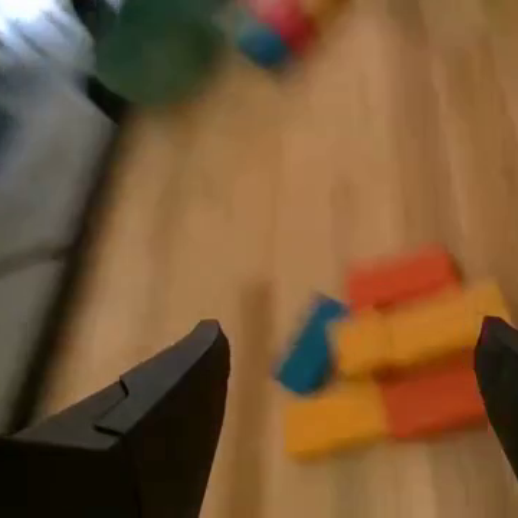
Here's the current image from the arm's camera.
Depth estimate for the blue block near (305, 369), please.
1. 27.2cm
2. 14.7cm

1

Give the depth of the small orange block near (334, 422) relative to the camera.
1. 12.6cm
2. 49.5cm
3. 25.0cm
4. 98.0cm

3

How wide do my fingers need to spread to hold the small orange block near (334, 422)?
1. 5.7cm
2. 3.1cm
3. 1.7cm

2

If I drew a straight line from the small orange block near (334, 422) to the blue block near (305, 369), how long would it be?
1. 1.7cm
2. 3.6cm

2

what is distance of the red block near (433, 400) to the camera
1. 13.7cm
2. 23.2cm

2

